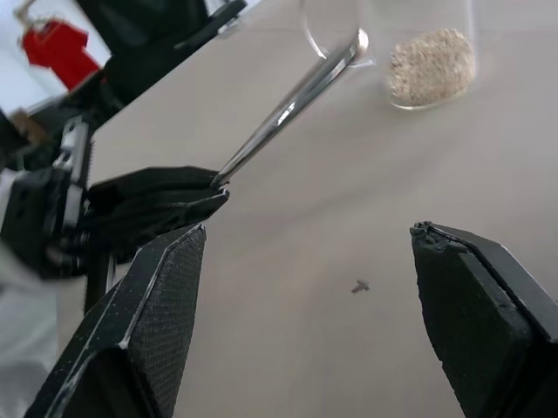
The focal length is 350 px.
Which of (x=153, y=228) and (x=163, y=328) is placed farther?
(x=153, y=228)

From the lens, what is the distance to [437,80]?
0.20 m

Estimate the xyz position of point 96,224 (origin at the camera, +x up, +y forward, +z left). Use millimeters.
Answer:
(-6, 155, 81)

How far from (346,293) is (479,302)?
0.266ft

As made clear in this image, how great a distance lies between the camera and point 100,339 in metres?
0.06

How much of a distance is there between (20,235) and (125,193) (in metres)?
0.05

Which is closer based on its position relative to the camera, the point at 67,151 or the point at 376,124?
the point at 67,151

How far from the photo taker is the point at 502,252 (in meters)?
0.07

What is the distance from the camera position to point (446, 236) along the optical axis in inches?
3.21

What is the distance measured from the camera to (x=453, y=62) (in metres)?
0.20

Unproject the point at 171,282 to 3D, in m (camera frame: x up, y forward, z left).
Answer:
(-0.015, 0.072, 0.021)

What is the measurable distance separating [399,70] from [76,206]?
20.1 cm

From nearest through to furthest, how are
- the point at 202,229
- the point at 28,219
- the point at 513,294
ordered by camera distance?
the point at 513,294
the point at 202,229
the point at 28,219

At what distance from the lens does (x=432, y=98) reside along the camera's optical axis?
0.20 meters

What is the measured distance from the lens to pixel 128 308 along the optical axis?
0.06 meters

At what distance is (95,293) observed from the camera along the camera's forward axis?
16.8 cm

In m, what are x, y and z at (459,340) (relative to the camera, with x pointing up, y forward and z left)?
(-0.028, 0.072, -0.039)

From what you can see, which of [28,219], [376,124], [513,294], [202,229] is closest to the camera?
[513,294]

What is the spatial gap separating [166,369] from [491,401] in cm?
6.2

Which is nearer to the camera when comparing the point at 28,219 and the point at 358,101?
the point at 28,219

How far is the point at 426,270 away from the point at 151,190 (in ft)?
0.39

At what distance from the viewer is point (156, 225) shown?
0.16m

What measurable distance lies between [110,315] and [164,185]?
4.09 inches
